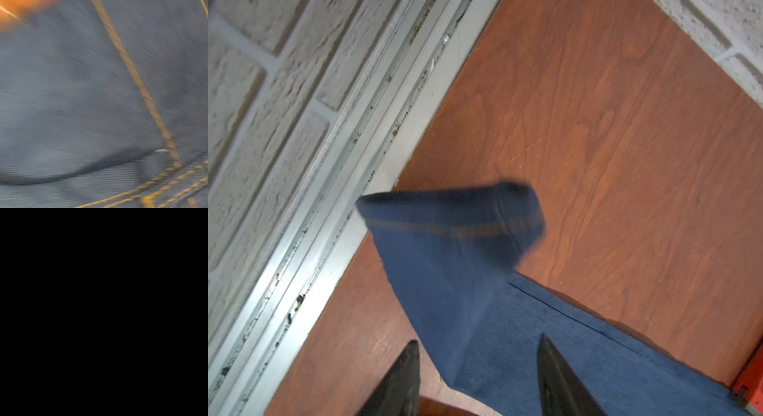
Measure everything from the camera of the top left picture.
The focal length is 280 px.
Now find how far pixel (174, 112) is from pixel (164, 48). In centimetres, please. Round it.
3 centimetres.
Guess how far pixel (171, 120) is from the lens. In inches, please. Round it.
5 inches.
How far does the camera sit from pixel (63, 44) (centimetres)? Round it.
15 centimetres.
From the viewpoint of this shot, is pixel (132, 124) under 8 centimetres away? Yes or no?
No.
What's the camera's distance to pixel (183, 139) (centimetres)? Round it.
13 centimetres.
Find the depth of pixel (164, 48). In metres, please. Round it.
0.13 metres.
